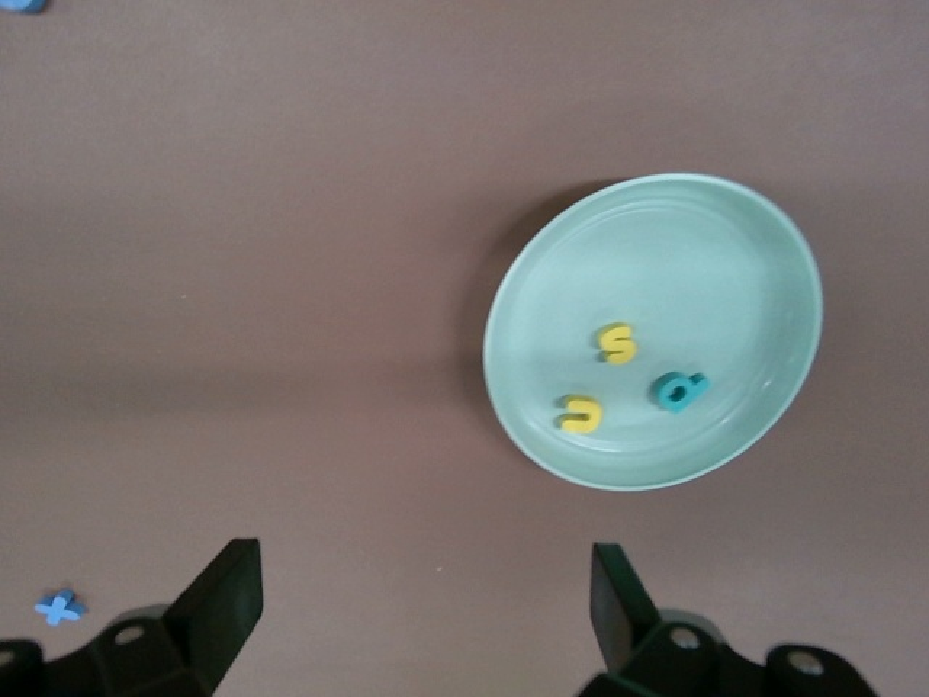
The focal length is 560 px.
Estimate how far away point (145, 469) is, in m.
0.371
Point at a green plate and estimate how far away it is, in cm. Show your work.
Pixel: (726, 262)
Endpoints: (523, 450), (783, 212)
Span in pixels = √((783 - 523)² + (450 - 212)²) = 352 px
True span ≈ 19.8 cm
Distance from the camera = focal length · true span / span in pixels = 560 · 19.8 / 352 = 31.5 cm
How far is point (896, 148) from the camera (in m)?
0.315
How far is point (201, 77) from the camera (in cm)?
28.4
